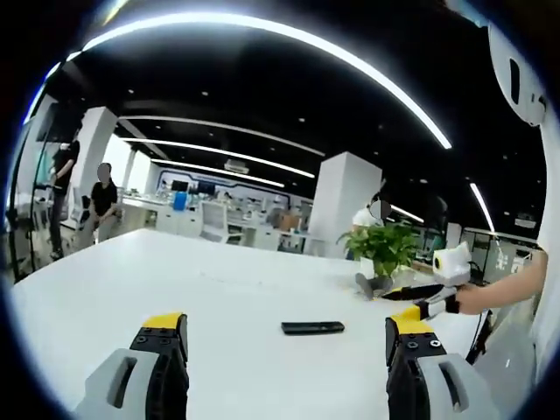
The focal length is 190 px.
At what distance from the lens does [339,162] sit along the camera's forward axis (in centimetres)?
334.6

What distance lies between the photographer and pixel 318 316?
0.441 metres

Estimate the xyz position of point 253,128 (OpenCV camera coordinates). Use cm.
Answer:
(-67.4, -176.8, 301.3)

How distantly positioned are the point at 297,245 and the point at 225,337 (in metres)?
3.246

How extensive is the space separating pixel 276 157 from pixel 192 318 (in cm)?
455.3

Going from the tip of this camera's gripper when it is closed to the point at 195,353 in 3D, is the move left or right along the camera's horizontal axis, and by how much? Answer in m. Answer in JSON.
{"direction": "left", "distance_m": 0.147}

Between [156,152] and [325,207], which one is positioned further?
[156,152]

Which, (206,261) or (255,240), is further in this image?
(255,240)

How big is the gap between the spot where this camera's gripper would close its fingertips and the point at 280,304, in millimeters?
387

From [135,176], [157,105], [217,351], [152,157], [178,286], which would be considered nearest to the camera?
[217,351]

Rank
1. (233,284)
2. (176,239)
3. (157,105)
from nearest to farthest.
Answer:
(233,284) → (176,239) → (157,105)

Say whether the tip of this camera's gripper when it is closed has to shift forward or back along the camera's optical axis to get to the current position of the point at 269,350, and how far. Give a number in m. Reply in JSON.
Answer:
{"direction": "forward", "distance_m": 0.151}

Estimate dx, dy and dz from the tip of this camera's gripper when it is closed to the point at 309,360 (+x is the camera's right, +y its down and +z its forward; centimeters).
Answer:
(3.6, 18.9, 14.0)

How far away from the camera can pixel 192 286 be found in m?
0.441

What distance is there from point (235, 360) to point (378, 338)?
0.327 metres

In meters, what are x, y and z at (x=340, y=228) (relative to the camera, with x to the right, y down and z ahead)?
(0.880, 0.068, 3.143)

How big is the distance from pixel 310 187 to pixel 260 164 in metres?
1.593

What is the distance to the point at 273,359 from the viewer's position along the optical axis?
0.253m

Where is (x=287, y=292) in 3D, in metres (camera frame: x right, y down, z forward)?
(-0.009, 0.219, 0.572)

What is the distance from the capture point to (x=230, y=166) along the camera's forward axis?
15.176 ft

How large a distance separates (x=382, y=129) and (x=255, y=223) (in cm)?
261.1

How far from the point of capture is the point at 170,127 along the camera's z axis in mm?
3075

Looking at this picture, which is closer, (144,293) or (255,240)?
(144,293)

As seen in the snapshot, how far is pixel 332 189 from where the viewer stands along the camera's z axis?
11.157 feet

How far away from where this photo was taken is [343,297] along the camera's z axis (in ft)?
1.989

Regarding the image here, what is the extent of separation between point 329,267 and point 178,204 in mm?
2922

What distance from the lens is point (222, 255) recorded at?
0.837m
